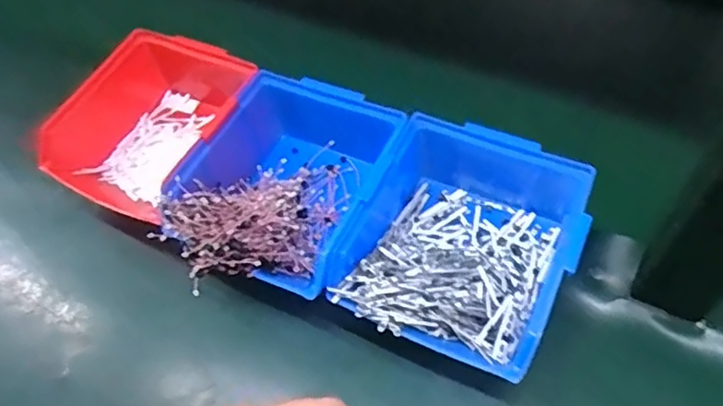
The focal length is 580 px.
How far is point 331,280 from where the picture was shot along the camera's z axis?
343 millimetres

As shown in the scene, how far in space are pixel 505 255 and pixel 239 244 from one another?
0.173 meters

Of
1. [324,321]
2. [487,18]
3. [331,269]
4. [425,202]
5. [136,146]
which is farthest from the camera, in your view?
[487,18]

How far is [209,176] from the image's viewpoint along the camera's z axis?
0.401 meters

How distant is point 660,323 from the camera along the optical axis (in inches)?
13.99

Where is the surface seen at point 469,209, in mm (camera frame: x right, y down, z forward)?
(77, 5, 410)

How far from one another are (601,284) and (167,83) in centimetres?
37.9

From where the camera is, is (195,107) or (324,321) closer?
(324,321)

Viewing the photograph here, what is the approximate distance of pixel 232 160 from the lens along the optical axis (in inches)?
16.48

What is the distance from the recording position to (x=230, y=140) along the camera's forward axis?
40.8 cm

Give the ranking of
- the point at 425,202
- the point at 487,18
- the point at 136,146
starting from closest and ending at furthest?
the point at 425,202
the point at 136,146
the point at 487,18

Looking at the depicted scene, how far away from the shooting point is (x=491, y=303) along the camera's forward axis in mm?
351

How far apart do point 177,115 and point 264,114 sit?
9.9 centimetres

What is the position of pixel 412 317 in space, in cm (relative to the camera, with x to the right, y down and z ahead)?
(3.0, 6.7, 33.7)

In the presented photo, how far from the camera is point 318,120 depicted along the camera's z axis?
1.560ft

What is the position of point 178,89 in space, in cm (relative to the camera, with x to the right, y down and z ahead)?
(-16.0, -10.0, 50.8)

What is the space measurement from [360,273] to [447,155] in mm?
111

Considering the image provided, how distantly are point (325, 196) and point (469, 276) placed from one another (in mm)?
125

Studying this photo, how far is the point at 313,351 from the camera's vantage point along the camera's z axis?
1.313ft

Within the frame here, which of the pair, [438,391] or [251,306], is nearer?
[438,391]

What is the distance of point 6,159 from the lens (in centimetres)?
48.6

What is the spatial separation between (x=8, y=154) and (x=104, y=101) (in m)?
0.109

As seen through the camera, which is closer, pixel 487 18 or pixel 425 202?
pixel 425 202
